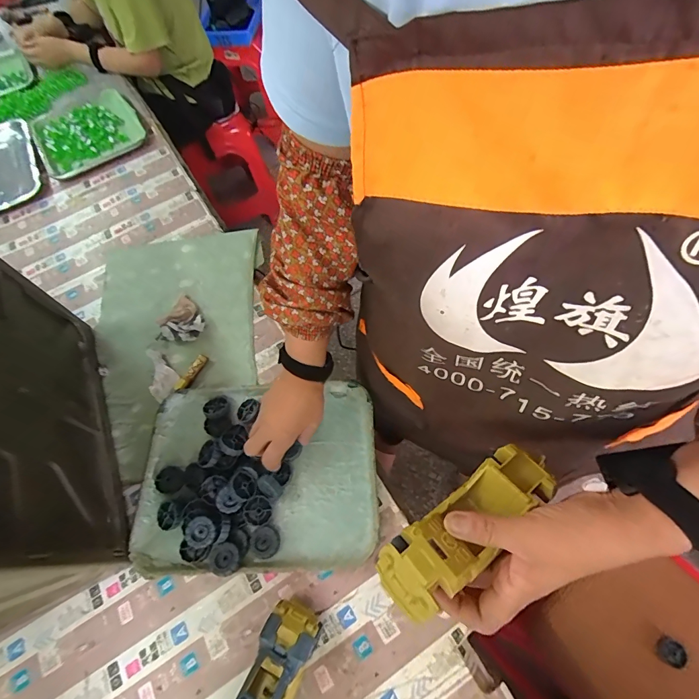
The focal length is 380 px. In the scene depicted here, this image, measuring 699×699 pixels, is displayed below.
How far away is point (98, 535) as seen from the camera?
0.471 metres

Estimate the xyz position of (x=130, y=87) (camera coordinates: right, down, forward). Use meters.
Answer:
(-0.572, -0.682, 0.987)

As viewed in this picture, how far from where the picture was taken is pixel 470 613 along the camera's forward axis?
297 millimetres

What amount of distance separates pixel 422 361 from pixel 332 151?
197mm

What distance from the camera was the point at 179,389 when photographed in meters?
0.615

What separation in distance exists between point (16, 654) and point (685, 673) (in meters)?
0.988

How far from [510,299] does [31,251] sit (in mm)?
915

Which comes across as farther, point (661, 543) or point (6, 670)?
point (6, 670)

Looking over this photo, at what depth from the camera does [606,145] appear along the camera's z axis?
153mm

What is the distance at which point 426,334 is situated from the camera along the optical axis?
0.299 meters

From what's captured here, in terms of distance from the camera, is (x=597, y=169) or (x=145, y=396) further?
(x=145, y=396)

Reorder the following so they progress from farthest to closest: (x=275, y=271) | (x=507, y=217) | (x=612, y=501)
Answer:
(x=275, y=271) > (x=612, y=501) > (x=507, y=217)

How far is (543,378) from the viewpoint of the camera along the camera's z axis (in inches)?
10.76

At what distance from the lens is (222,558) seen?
49.0cm

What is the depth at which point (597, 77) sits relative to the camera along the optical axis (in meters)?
0.146

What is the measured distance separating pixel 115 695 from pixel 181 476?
9.93 inches

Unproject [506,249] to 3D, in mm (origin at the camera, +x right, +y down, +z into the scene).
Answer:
(85, -54, 206)

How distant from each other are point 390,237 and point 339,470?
1.323ft

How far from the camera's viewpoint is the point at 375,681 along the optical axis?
0.445 m

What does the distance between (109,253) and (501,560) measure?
82.6 cm

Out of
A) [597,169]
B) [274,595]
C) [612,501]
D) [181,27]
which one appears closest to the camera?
[597,169]

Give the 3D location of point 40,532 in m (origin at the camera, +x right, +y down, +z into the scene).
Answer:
(-0.331, 0.196, 0.406)

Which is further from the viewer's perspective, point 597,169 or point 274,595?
point 274,595
